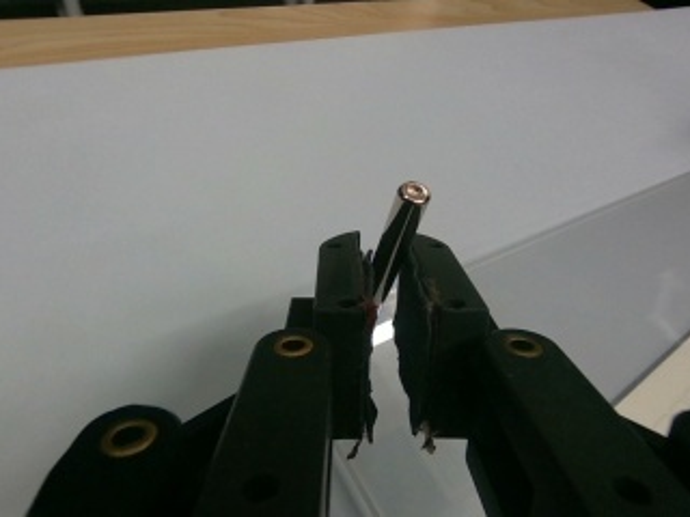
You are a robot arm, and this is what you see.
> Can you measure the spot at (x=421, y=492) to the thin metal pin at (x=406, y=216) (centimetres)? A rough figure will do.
My estimate is 8 cm.
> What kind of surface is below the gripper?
It is a flat, plain, whitish surface with a clear sheet on part of it.
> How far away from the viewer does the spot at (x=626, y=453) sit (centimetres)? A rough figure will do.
5 cm or so.
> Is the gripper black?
Yes, the gripper is black.
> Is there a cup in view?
No
